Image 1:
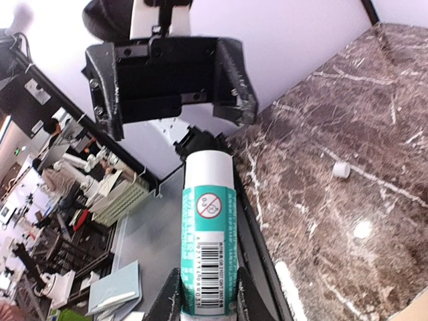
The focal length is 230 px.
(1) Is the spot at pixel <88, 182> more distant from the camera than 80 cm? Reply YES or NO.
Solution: YES.
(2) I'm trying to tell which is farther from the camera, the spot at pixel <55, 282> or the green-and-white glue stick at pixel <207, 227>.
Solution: spot at pixel <55, 282>
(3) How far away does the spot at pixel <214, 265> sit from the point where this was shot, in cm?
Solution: 7.9
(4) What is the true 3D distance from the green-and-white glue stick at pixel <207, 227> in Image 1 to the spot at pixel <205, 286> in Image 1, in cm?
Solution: 2.2
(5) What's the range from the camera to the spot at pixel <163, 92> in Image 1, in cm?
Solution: 18.3
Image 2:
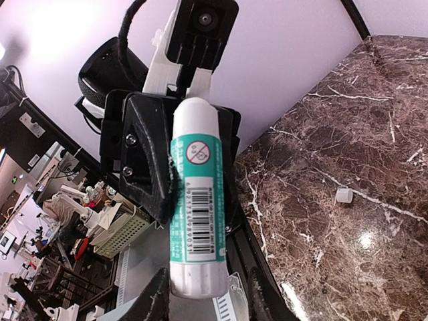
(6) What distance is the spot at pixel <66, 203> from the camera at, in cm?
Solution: 110.5
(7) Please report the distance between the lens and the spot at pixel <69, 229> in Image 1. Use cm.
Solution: 286.4
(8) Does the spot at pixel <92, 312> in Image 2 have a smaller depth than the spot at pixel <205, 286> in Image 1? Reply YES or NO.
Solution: NO.
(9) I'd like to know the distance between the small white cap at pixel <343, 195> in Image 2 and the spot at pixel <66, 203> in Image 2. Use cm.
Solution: 129.5
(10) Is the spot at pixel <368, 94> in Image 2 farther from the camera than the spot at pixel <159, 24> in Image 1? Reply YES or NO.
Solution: YES.
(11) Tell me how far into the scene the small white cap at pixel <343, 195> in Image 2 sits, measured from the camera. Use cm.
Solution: 32.6
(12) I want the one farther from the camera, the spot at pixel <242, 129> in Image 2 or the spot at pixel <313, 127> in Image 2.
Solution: spot at pixel <242, 129> in Image 2
